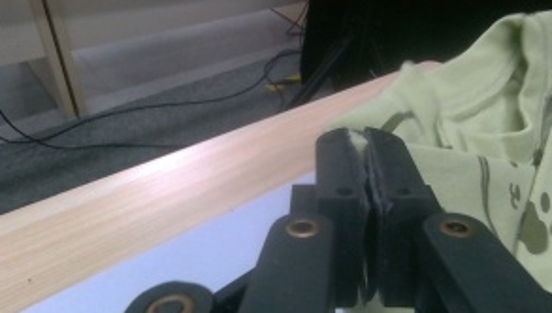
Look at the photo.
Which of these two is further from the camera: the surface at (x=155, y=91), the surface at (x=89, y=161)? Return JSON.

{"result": "surface at (x=155, y=91)"}

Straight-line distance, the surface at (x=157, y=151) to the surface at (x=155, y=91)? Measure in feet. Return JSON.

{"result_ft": 1.1}

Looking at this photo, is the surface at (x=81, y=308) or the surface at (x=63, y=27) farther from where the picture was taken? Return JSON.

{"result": "surface at (x=63, y=27)"}

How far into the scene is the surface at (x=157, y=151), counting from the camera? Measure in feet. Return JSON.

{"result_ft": 4.3}

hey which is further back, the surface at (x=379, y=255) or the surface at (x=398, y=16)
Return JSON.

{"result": "surface at (x=398, y=16)"}

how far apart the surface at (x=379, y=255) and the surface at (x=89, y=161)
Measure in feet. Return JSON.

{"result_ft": 4.3}

